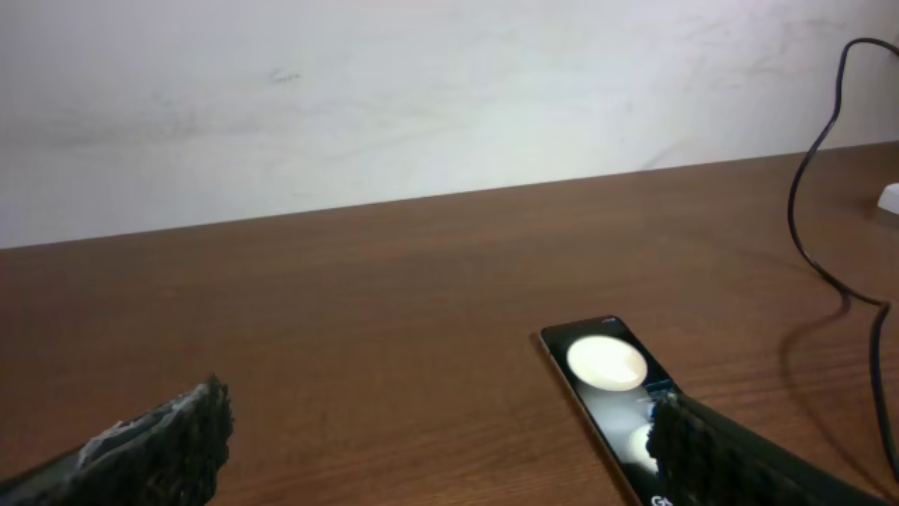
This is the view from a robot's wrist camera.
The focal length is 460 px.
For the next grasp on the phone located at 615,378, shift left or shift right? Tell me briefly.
Should be right.
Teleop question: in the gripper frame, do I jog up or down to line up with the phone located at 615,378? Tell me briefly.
Move the gripper down.
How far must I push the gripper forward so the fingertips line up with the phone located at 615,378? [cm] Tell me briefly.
It's 17.9 centimeters.
